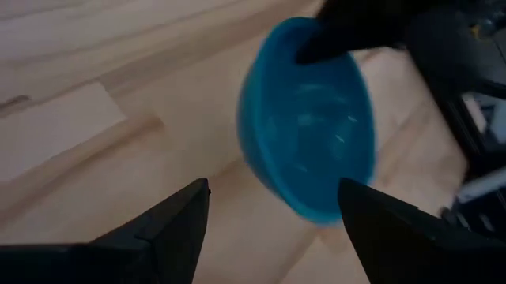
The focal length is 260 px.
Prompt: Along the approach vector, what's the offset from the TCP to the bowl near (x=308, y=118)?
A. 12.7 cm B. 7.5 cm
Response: A

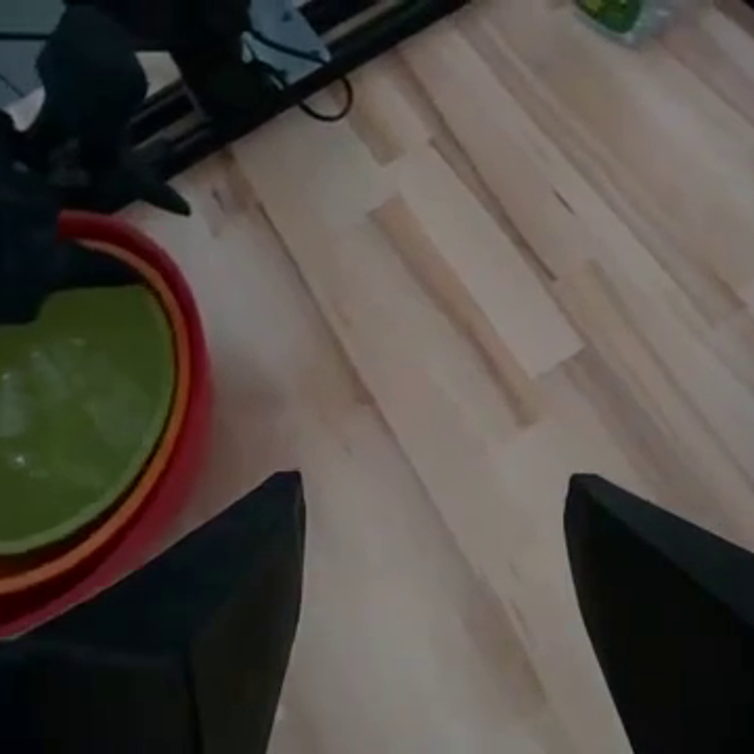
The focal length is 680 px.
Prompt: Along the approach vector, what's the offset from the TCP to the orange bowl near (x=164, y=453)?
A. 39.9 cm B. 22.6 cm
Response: B

